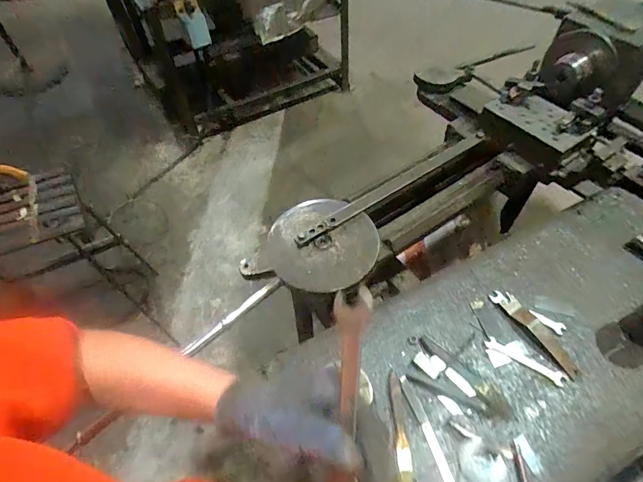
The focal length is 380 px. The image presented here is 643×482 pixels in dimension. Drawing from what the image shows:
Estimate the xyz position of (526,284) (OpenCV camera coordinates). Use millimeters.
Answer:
(342, 72, 636)

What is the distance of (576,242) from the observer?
685mm

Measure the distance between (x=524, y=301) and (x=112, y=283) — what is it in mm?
1667

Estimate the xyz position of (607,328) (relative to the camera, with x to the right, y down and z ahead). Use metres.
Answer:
(0.437, 0.133, 0.585)

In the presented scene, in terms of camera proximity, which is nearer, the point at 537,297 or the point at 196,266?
the point at 537,297

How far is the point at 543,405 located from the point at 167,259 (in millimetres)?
1692

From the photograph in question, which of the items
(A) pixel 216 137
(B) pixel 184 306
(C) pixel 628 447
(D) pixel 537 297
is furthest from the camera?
(A) pixel 216 137

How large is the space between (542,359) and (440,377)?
0.158 m

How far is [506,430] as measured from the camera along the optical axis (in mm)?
502

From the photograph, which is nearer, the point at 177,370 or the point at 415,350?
the point at 177,370

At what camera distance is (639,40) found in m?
0.736

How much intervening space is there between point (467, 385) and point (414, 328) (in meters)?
0.106

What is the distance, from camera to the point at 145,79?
1.975 meters

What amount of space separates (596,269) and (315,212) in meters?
0.494

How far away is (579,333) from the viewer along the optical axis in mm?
585

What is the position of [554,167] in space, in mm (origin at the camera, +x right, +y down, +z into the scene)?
(445, -140, 729)

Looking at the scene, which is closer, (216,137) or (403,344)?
(403,344)

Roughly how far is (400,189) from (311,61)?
1.973m

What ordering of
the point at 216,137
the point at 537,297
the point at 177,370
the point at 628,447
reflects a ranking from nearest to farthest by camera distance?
the point at 177,370 → the point at 628,447 → the point at 537,297 → the point at 216,137

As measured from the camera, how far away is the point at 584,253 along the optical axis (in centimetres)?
67.5

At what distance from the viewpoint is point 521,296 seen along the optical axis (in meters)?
0.624

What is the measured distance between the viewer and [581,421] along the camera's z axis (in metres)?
0.518

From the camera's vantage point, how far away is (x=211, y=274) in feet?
5.637
